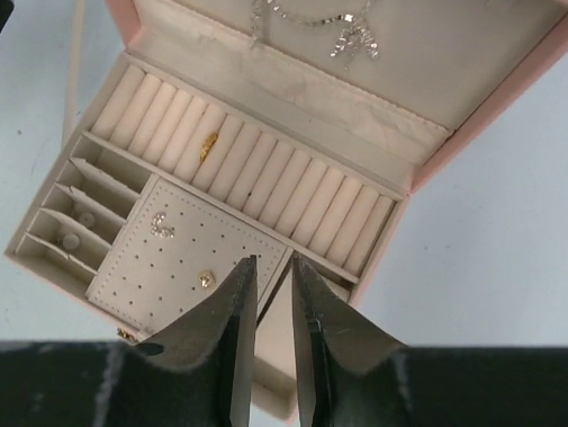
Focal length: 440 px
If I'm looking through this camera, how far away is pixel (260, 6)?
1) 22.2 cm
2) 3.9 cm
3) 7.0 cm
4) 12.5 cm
1
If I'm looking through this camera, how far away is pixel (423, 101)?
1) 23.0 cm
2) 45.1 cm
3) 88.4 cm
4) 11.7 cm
1
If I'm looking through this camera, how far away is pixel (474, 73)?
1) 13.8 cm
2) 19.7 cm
2
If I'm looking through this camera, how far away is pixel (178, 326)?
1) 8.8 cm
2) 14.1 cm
1
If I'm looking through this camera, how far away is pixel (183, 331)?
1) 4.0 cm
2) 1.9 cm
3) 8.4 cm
3
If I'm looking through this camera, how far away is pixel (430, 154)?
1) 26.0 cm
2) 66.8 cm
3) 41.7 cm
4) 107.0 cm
1
